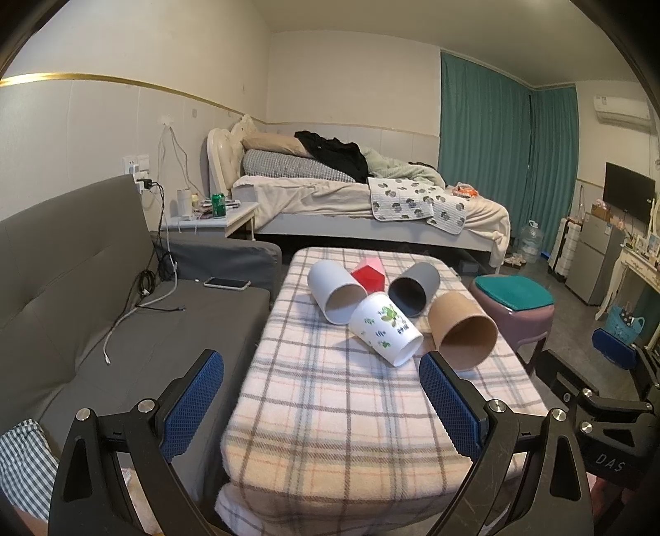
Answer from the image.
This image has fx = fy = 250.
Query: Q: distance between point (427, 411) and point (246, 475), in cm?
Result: 20.0 cm
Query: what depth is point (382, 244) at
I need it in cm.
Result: 165.0 cm
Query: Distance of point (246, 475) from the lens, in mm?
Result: 172 mm
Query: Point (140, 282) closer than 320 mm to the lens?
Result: no
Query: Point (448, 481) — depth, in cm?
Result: 15.9 cm
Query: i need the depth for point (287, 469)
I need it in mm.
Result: 183 mm
